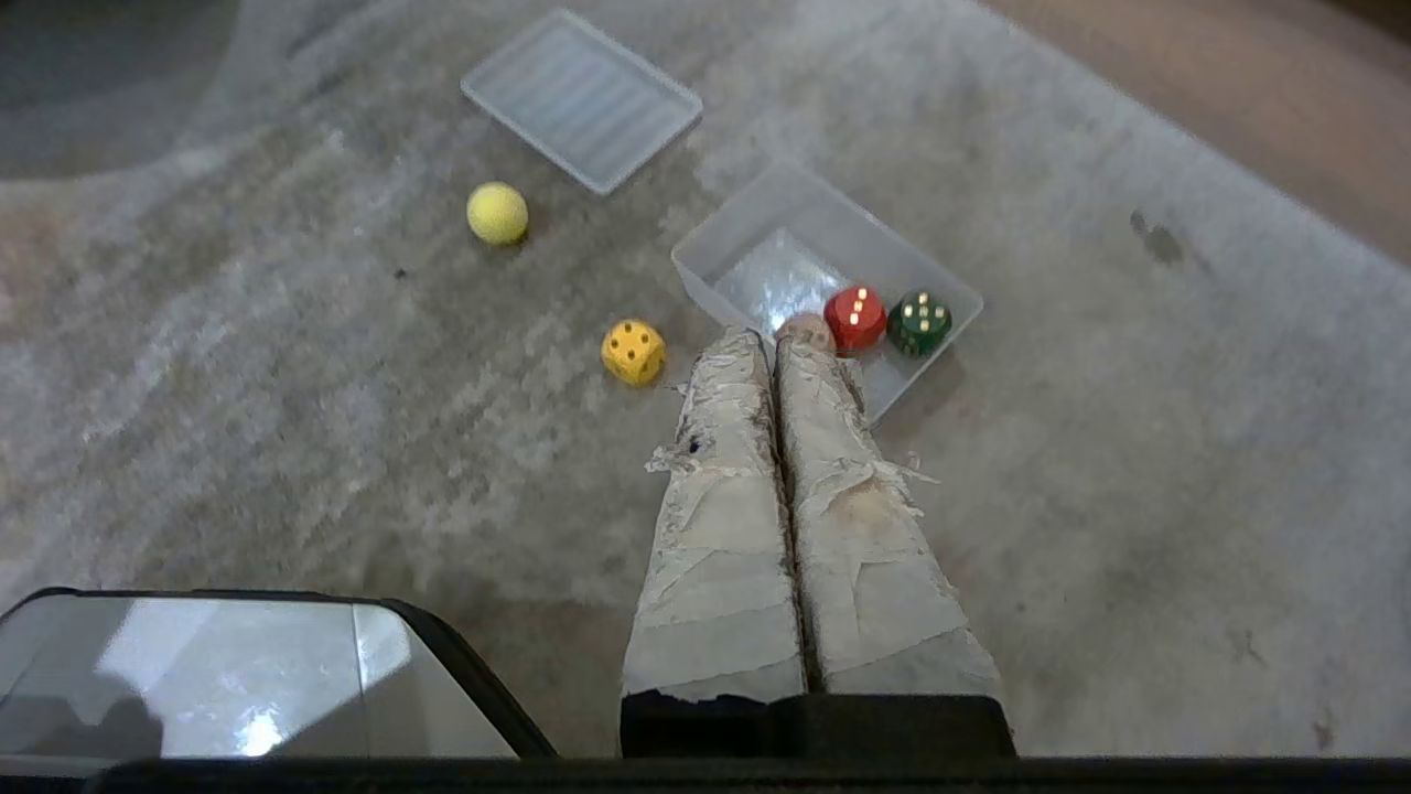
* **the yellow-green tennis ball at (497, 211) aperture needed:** 6.6 cm
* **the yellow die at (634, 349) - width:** 6.4 cm
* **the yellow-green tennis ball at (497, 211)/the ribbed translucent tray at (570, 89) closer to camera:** the yellow-green tennis ball
